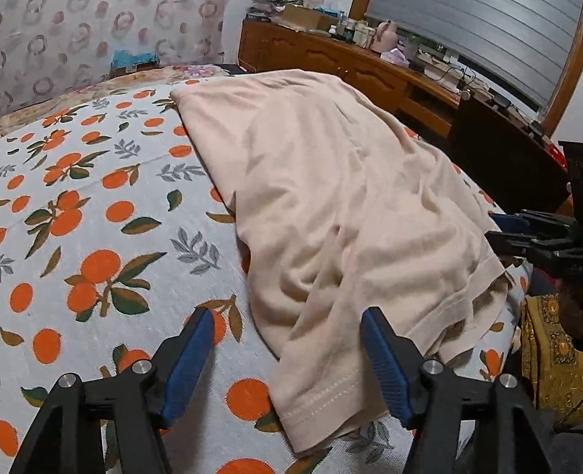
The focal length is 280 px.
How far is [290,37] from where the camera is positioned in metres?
1.427

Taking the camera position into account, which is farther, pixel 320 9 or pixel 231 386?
pixel 320 9

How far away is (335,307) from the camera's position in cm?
11.9

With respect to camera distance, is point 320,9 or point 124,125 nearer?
point 124,125

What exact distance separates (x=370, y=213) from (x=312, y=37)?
64.89 inches

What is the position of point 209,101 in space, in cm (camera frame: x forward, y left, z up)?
(24.6, 8.2, 13.7)

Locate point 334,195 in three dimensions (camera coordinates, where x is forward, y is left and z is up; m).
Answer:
(0.159, -0.025, 0.024)

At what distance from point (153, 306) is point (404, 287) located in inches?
4.94

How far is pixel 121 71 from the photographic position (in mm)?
1244

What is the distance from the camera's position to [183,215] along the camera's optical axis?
170 mm

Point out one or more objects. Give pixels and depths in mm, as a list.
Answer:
- orange-print bed cover [70, 221]: 144 mm
- beige garment [339, 195]: 161 mm

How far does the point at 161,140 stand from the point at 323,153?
0.475ft

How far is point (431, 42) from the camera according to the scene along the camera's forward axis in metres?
1.185

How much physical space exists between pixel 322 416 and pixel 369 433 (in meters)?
0.033

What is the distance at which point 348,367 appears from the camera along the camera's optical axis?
108mm

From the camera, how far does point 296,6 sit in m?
1.333

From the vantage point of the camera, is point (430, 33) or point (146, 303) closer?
point (146, 303)

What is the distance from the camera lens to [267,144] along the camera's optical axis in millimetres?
194
